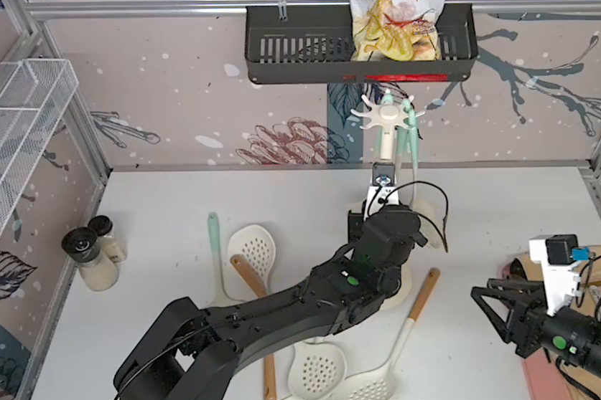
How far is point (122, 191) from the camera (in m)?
1.214
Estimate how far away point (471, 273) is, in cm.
104.4
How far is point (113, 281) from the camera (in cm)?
103.2
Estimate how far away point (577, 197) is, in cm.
117.6
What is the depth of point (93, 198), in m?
1.237
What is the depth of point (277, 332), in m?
0.549
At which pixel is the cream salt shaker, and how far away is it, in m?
(113, 250), 1.032 m
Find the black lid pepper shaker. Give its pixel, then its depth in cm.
(80, 244), 95.7 cm
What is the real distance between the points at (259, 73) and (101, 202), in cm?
50.5
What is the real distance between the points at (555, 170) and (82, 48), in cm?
107.1
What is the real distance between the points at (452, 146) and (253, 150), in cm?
47.8
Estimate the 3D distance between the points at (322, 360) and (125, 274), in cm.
43.7
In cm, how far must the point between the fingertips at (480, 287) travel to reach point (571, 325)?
13.0
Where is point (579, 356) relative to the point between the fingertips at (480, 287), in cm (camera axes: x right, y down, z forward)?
7.8, 6.1, -11.3
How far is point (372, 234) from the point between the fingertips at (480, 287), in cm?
18.2
